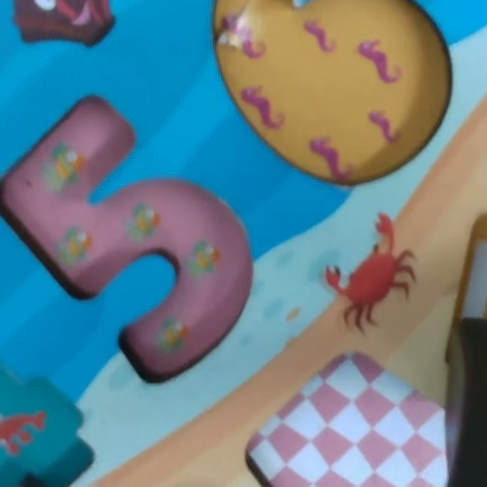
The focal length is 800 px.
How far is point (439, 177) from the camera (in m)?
0.118
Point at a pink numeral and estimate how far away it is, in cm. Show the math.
Location: (83, 240)
Endpoints: (68, 292), (192, 185)
Size in the image = sqrt((192 - 68)**2 + (292 - 185)**2) = 164 px
Physical size ~ 2.4 cm
Distance from the camera = focal length * physical size / size in the image = 800 * 2.4 / 164 = 11.7 cm
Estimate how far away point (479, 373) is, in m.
0.096
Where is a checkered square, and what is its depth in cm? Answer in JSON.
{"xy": [357, 428], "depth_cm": 12.6}
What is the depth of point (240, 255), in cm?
11.8
